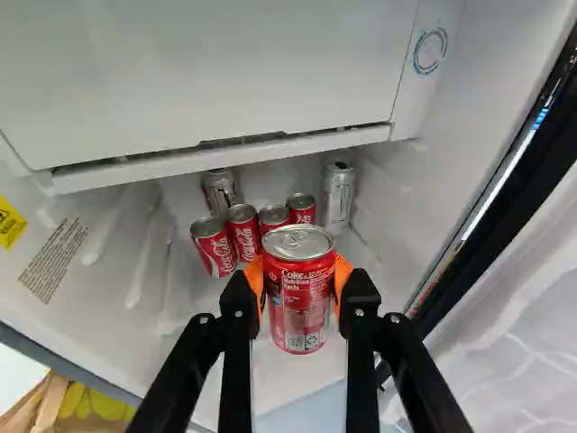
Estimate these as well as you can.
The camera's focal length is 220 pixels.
Input: red soda can visible?
Output: yep
Input: Tell me the distance from the viewpoint to the surface at (238, 117).
Output: About 18.1 cm.
Input: Tell me the distance from the viewpoint to the surface at (135, 243).
Output: About 30.8 cm from the camera.
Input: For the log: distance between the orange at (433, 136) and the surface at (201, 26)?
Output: I don't see any orange in this image.
